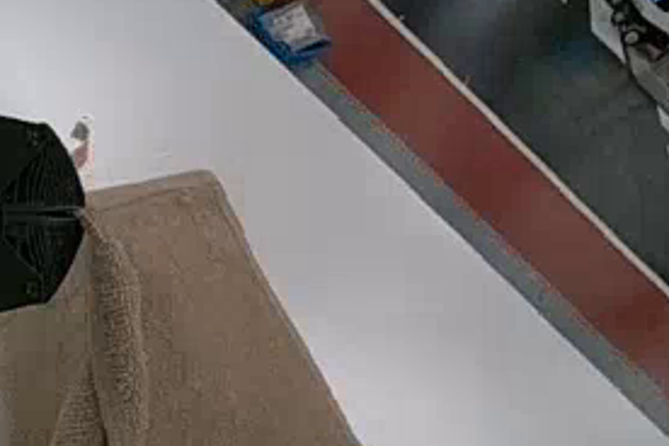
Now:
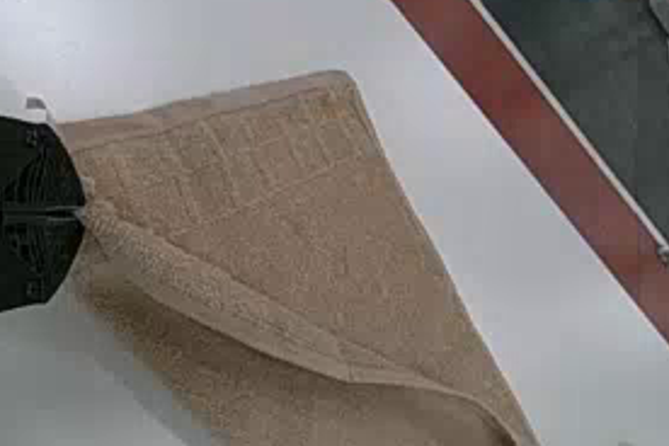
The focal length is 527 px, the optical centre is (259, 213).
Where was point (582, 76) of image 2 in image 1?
[576, 147]
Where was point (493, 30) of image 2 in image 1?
[482, 112]
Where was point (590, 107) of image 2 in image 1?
[588, 177]
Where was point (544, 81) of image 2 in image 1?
[538, 156]
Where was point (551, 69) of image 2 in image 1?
[544, 143]
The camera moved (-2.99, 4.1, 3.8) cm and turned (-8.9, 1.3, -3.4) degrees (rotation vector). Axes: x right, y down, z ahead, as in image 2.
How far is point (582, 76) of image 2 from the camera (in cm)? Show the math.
Match in image 1: (576, 147)
Lens distortion: small
Corrected for the turn = (576, 147) rotated by (8.9, -1.3, 3.4) degrees = (575, 82)
Parallax in x = 575 - 582 = -7 px, too small to triangulate
Depth by eye ≈ 327.5 cm
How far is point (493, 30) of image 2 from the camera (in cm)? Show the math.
Match in image 1: (482, 112)
Lens distortion: small
Corrected for the turn = (482, 112) rotated by (8.9, -1.3, 3.4) degrees = (485, 39)
Parallax in y = 39 - 30 = 9 px, too small to triangulate
Depth by eye ≈ 276.4 cm
